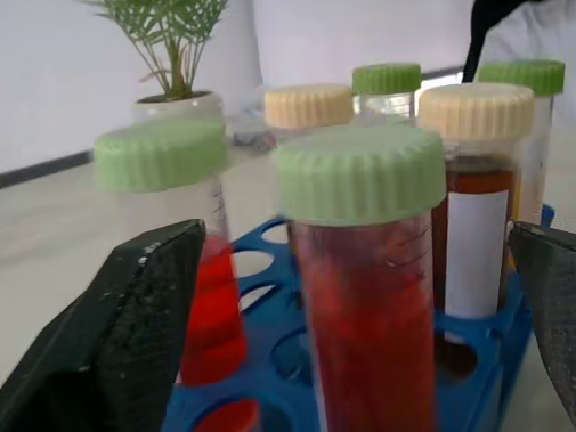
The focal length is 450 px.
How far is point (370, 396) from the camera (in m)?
0.099
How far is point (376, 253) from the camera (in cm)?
8.6
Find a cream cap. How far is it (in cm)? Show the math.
Pixel: (468, 112)
Edges: (419, 112), (533, 112)
Size in the image = 533 - 419 = 114 px
True size ≈ 3.4 cm
Depth = focal length × true size / size in the image = 450 × 3.4 / 114 = 13.4 cm
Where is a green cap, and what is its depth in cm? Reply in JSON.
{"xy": [343, 177], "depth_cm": 7.9}
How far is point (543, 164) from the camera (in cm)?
20.4
